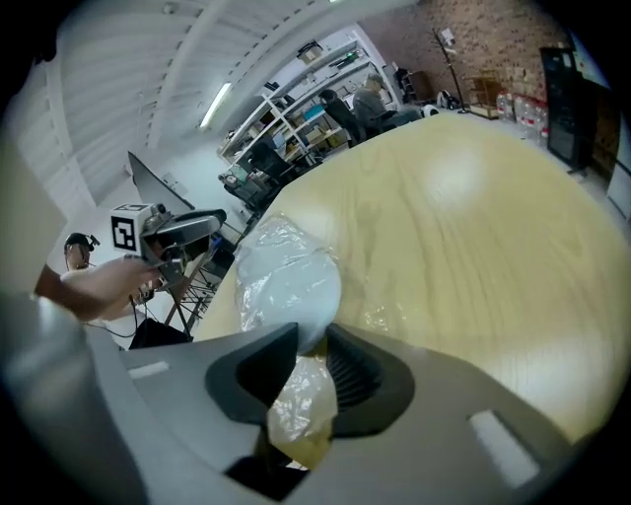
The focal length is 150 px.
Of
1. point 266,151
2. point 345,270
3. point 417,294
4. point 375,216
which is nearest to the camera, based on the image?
point 417,294

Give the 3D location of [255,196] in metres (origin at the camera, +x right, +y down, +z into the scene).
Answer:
(-0.868, -0.772, 2.017)

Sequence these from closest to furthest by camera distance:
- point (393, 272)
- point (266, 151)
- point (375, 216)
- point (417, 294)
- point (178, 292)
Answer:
point (417, 294)
point (393, 272)
point (375, 216)
point (178, 292)
point (266, 151)

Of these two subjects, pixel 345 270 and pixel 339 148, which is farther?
pixel 339 148

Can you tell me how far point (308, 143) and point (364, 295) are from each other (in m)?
3.417

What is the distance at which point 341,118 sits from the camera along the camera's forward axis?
1.415 m

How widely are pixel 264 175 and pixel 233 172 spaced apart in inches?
22.87

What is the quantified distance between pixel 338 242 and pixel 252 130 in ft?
13.287

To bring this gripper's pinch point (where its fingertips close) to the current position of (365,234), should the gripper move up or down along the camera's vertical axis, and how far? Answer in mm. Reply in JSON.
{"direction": "up", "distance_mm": 70}

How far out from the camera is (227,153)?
10.240 feet

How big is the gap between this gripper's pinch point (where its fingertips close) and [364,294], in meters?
0.051

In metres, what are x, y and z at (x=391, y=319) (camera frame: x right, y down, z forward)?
(0.054, 0.049, 0.092)

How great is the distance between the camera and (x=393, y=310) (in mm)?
95

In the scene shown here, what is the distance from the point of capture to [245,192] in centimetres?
193.7

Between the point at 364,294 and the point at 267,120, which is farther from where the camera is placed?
the point at 267,120

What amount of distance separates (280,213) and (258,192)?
2.045m

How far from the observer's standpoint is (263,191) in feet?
7.267

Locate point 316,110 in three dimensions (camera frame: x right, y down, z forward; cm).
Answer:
(3.1, -252.9, 212.2)

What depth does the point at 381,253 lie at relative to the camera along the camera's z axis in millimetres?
133

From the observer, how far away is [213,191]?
2803 mm

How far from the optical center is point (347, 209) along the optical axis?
0.702 ft

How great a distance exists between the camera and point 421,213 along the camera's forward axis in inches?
5.18

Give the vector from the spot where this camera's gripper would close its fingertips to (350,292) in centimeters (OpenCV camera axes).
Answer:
(3.7, -1.6, 1.7)

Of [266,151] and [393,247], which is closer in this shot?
[393,247]

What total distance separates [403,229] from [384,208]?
4.6 cm

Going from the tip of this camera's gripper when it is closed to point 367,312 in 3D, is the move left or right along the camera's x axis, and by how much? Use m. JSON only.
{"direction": "right", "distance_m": 0.047}

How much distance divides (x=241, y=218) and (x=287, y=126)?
7.451 ft
